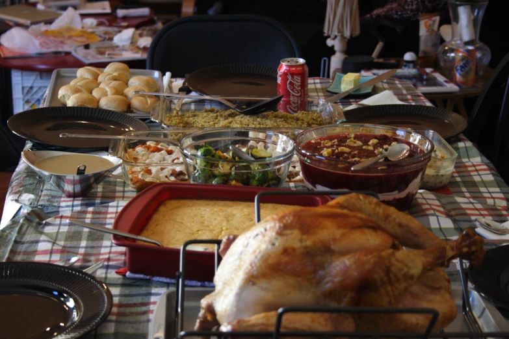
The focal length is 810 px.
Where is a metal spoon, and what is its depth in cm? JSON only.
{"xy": [129, 234], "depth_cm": 112.2}
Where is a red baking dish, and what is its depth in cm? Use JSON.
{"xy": [172, 255], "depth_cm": 110.2}
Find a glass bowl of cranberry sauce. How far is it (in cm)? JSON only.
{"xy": [359, 147], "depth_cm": 137.8}
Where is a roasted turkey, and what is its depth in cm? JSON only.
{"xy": [335, 269], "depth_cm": 90.9}
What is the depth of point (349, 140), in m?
1.41
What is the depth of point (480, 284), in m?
1.08
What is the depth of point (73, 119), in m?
1.72
